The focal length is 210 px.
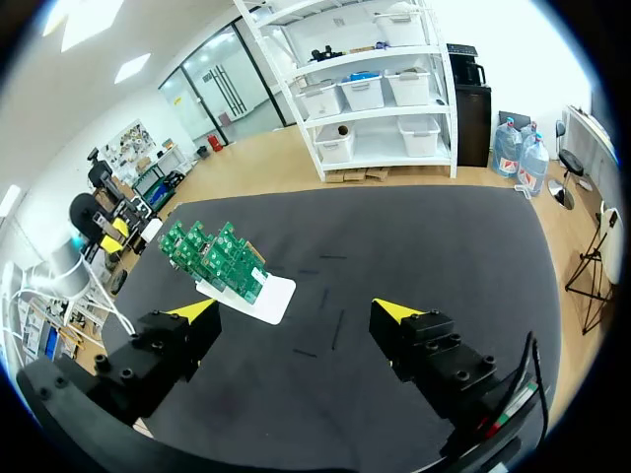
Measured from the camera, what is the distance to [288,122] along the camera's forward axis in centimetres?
335.7

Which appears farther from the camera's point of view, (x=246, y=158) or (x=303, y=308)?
(x=246, y=158)

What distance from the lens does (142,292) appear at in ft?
1.596

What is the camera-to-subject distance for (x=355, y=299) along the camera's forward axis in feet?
0.912

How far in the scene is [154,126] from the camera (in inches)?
136.12

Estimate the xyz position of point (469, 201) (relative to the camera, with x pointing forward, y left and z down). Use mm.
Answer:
(295, -316, -53)

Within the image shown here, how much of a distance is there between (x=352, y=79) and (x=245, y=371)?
1604 millimetres

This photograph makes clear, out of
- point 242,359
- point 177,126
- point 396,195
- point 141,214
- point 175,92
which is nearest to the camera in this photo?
point 242,359

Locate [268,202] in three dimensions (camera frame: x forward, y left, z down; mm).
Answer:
(525, 84, -69)

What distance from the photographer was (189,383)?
0.253 metres

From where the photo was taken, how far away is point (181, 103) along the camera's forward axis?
3.694 m

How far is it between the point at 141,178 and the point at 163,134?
4.699 feet

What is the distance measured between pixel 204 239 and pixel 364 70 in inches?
70.07

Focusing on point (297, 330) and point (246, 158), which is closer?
point (297, 330)

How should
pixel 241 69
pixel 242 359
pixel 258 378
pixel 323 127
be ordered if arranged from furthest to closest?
pixel 241 69, pixel 323 127, pixel 242 359, pixel 258 378

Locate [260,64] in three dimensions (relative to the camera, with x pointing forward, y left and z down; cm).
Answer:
(255.7, 66.8, -269.7)

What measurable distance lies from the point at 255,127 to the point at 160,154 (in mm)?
2304

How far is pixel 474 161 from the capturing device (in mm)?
1199

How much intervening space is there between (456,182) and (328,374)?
1.607m

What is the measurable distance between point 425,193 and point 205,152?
5.080 metres

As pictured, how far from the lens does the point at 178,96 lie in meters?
3.528

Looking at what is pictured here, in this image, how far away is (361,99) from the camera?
44.33 inches

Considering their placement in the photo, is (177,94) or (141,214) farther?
(177,94)
